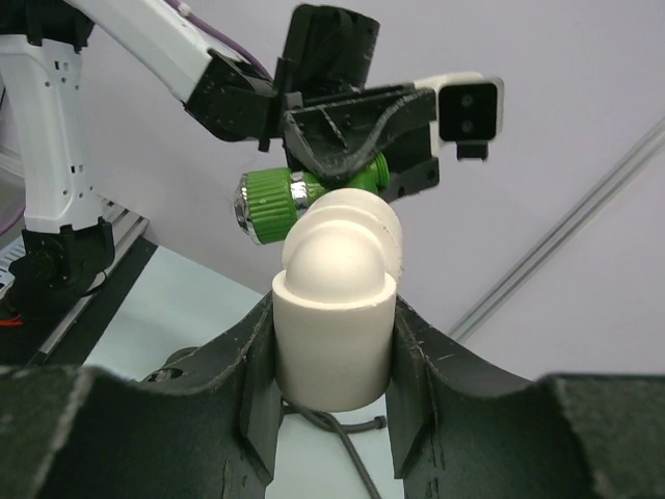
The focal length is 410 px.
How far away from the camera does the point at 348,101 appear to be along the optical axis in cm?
25.1

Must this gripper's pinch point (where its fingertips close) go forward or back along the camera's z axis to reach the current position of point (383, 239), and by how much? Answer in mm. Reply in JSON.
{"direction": "back", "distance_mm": 31}

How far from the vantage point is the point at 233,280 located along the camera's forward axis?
81.3 cm

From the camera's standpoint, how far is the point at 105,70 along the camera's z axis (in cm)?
66.4

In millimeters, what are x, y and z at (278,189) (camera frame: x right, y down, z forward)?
(-28, -30, 199)

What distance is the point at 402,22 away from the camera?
65.3 cm

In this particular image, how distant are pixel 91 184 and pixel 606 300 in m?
0.966

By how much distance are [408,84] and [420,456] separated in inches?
9.46

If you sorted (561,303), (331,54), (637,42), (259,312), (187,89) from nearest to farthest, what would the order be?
(259,312), (331,54), (187,89), (637,42), (561,303)

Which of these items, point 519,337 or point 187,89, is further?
point 519,337

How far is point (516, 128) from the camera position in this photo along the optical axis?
74.9cm

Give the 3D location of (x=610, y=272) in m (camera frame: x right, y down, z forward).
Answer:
(0.572, 0.044, 0.842)

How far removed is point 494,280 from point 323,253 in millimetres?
894

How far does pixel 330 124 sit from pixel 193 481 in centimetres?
20.3

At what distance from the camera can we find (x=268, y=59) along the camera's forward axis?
2.154 feet

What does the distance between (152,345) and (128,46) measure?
400mm

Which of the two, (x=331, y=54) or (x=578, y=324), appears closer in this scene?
(x=331, y=54)

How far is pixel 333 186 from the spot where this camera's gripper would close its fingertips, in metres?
0.071

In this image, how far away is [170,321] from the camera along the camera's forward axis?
2.091 ft

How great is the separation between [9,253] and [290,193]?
0.559 metres

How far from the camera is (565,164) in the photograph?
0.788m

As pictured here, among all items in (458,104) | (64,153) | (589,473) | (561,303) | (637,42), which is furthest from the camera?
(561,303)

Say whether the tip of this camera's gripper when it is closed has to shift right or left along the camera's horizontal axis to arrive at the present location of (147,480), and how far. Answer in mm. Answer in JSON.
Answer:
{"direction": "left", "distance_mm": 22}

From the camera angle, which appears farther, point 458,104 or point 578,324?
point 578,324

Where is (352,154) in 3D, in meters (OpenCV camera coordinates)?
(0.008, -0.050, 0.208)

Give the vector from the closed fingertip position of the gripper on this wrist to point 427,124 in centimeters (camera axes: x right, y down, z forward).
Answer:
(6.1, -10.1, 11.7)

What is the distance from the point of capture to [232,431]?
0.242 feet
